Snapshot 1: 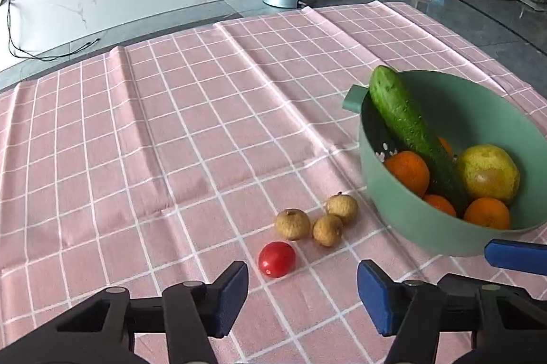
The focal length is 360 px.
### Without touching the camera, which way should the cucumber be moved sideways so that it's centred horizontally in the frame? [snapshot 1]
left

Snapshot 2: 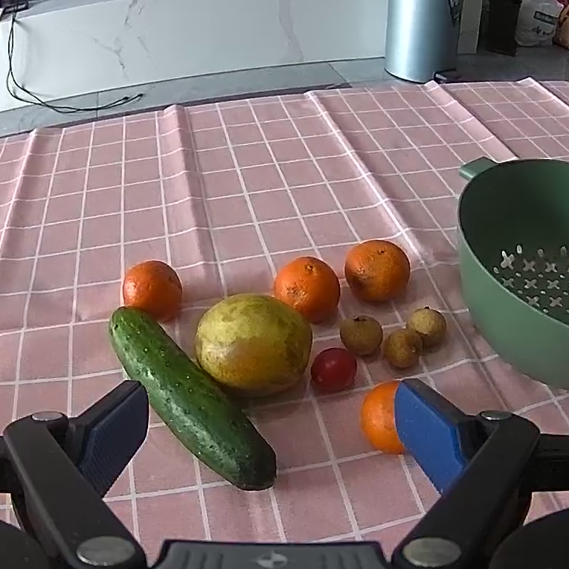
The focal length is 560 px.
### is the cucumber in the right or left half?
left

